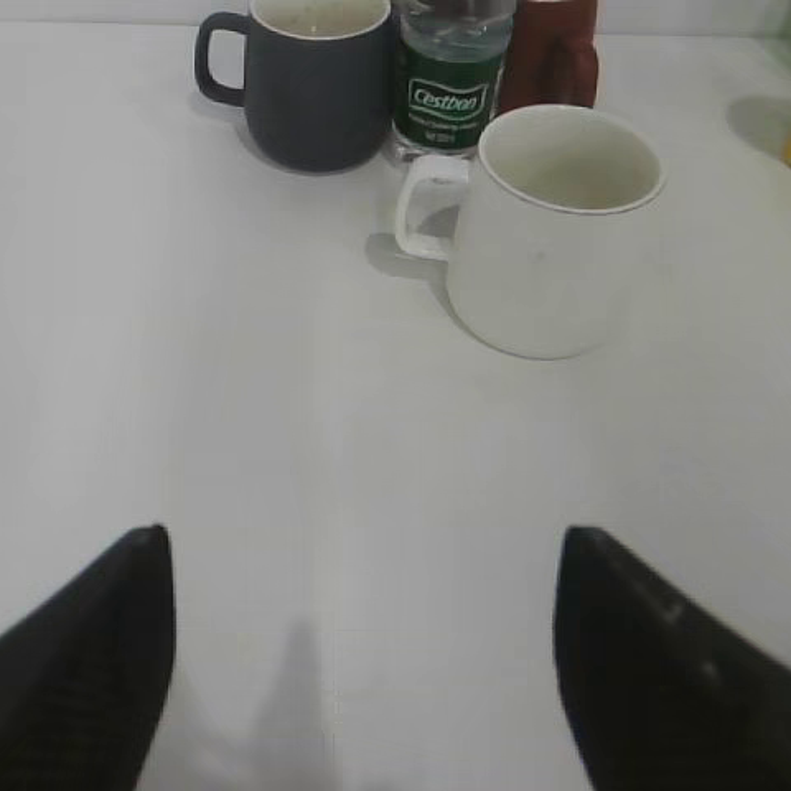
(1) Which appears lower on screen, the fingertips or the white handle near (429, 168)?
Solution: The fingertips.
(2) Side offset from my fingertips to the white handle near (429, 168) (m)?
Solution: Right: 0.036 m.
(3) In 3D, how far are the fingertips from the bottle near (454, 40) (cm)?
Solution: 36.3 cm.
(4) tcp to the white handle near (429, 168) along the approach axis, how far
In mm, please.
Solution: 287 mm.
